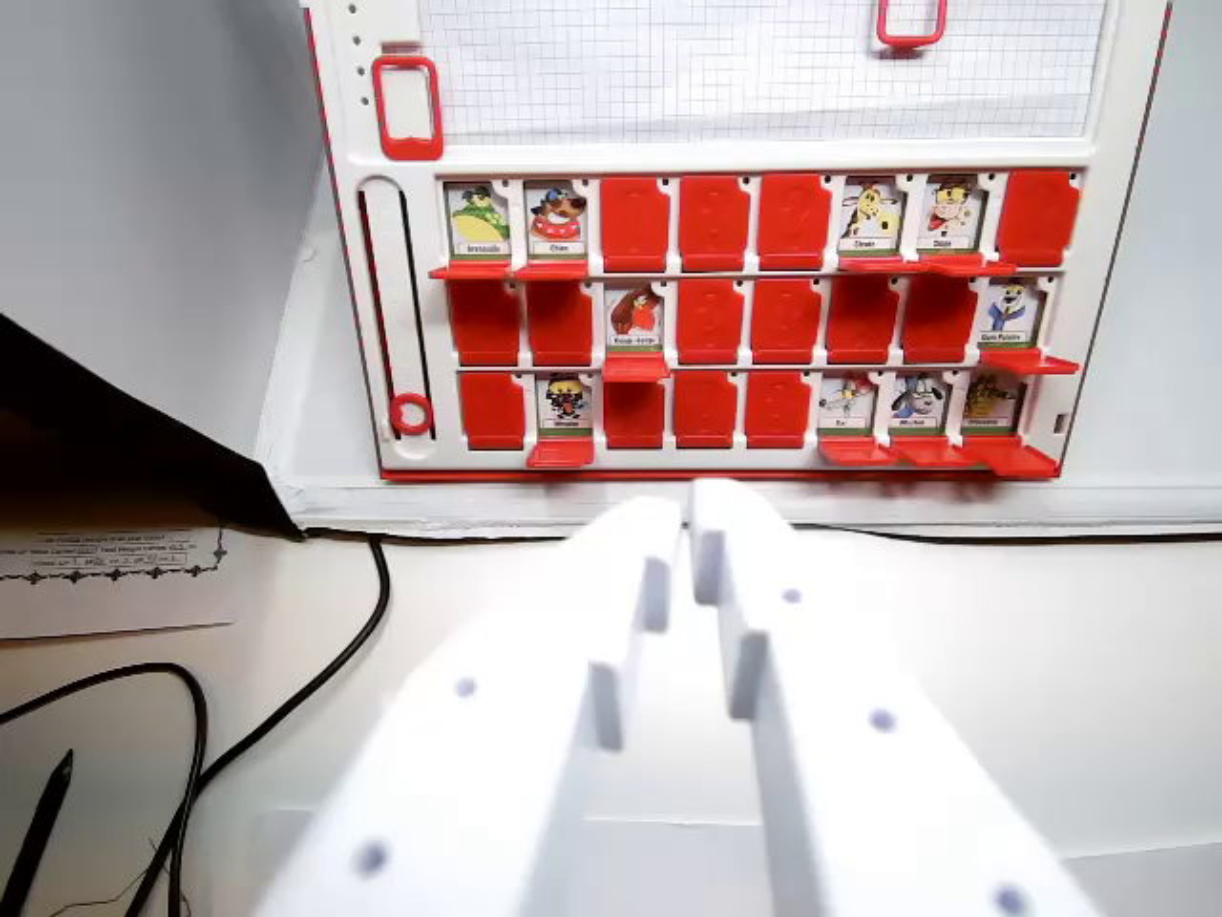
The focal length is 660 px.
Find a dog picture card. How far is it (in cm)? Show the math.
Position in the image: (951, 211)
Edge pixels: (923, 209), (980, 219)
Apparent size = √((980 − 923)² + (219 − 209)²) = 58 px
Actual size ≈ 2.3 cm
Distance = focal length × actual size ÷ apparent size = 660 × 2.3 ÷ 58 = 26.2 cm
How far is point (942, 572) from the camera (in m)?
0.307
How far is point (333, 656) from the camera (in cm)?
29.6
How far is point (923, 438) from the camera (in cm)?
30.0
